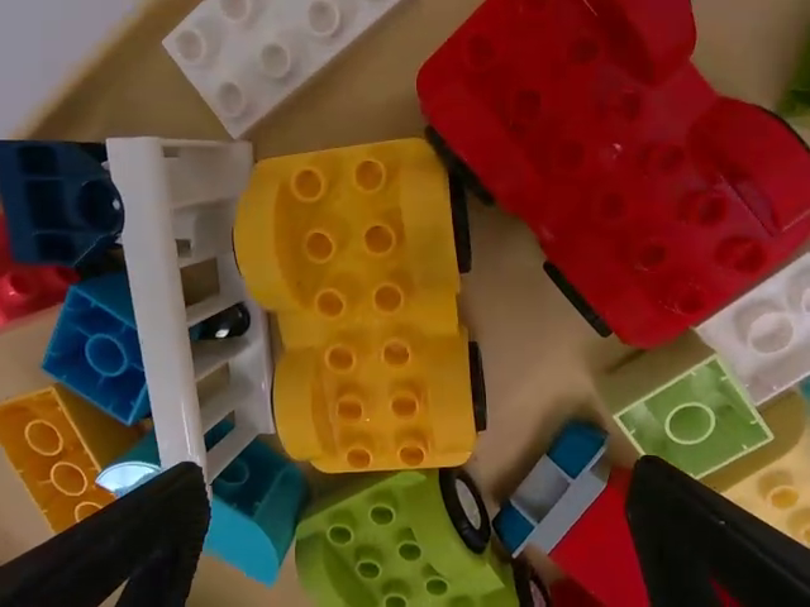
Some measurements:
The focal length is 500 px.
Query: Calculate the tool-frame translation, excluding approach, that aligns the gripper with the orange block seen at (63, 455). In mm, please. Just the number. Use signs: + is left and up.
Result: [120, -45]
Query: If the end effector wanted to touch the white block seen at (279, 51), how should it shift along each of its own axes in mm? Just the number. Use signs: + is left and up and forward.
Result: [39, 77, 85]
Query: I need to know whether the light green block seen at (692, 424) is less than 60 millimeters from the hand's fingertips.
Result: no
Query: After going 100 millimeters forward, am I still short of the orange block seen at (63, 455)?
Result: no
